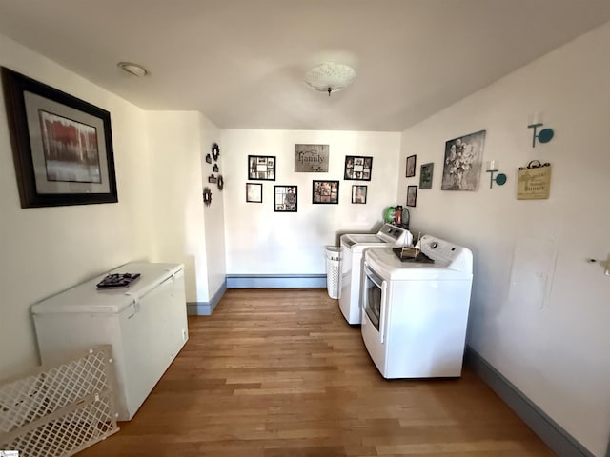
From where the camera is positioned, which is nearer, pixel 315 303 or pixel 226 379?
pixel 226 379

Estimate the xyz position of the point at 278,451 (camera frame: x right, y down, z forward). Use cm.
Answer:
(-14, 122, 130)

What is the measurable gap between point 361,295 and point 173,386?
5.52 feet

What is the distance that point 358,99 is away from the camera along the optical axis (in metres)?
2.07

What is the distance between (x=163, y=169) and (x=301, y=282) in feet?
7.34

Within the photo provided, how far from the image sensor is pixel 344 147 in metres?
3.23

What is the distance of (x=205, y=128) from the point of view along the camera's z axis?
260 centimetres

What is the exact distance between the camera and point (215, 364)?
1961mm

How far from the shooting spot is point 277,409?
5.08 feet

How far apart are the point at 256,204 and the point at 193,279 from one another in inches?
49.4

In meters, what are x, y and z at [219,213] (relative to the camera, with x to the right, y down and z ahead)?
(-1.12, -0.19, 3.13)

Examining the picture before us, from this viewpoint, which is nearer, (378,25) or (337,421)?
(378,25)

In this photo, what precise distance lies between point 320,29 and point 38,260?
2055mm

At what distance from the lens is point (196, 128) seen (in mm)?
2451

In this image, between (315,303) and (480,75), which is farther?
(315,303)

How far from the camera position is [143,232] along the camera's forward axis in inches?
95.3

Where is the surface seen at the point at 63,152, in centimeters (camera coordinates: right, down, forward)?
(-159, -50, 156)

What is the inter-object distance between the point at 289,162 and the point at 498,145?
2.23 metres

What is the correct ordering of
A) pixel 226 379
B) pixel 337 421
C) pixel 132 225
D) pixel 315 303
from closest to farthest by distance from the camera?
pixel 337 421
pixel 226 379
pixel 132 225
pixel 315 303

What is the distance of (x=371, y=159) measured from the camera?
3.28 meters

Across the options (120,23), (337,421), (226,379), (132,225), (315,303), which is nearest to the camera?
(120,23)

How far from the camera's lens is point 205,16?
1.11 metres

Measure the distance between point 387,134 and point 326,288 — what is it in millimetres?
2325
